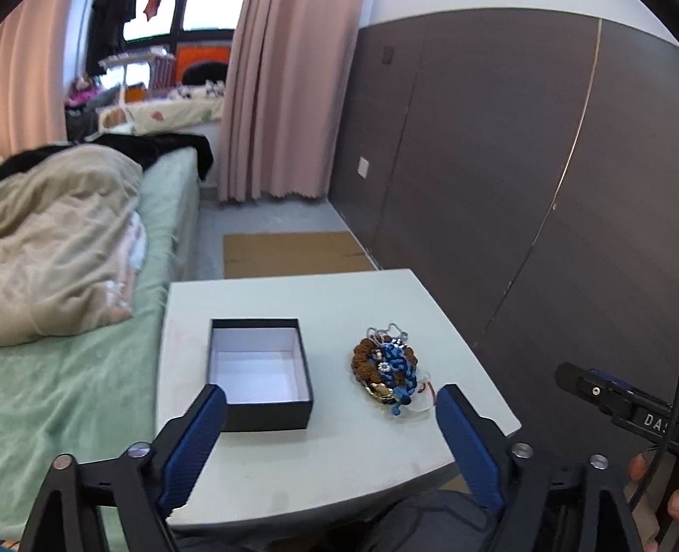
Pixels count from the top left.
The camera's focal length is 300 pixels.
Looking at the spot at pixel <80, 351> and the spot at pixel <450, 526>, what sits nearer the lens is the spot at pixel <450, 526>.
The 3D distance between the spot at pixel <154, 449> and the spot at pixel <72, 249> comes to 514 millimeters.
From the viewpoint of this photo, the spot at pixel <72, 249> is 366 millimeters away.
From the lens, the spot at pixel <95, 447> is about 205 millimeters away.
